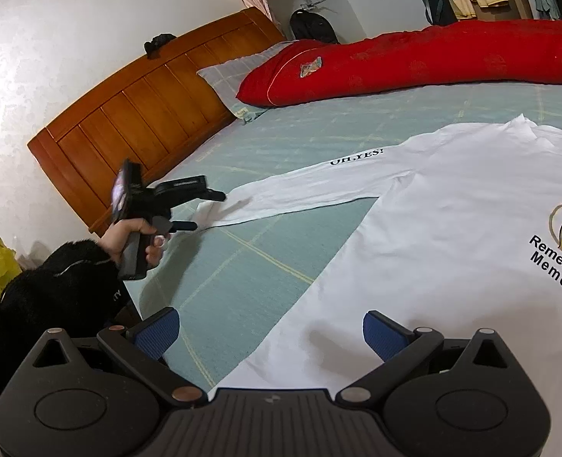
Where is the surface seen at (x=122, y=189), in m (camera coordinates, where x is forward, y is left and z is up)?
(0.378, 0.235, 0.061)

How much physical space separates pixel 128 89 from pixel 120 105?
8.3 cm

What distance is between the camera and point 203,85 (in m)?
1.211

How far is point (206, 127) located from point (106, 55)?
642 mm

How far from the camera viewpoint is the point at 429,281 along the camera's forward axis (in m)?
0.212

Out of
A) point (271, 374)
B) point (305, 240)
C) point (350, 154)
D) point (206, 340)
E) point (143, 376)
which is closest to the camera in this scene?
point (143, 376)

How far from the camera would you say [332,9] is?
1770 mm

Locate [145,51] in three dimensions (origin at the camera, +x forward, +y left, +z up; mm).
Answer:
(1074, 640, 866)

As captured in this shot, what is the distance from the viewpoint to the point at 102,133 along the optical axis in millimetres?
1006

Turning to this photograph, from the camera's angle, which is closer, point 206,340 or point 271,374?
point 271,374

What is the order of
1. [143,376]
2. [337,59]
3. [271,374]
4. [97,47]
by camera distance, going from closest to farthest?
[143,376]
[271,374]
[337,59]
[97,47]

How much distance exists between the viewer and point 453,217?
0.802 ft

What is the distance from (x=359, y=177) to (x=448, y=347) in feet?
1.078

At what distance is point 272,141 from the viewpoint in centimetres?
71.2

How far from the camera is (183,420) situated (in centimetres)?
4.4

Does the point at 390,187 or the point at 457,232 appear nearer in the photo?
the point at 457,232

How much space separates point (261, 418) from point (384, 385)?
0.102 ft

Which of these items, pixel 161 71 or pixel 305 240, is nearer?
pixel 305 240

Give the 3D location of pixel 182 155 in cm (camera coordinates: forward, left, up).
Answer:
(117.3, 42.6, 32.4)

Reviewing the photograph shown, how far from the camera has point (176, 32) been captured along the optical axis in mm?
1146

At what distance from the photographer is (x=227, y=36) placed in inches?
49.51

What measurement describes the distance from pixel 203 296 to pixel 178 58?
126.3 centimetres

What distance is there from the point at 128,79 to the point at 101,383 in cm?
137.6
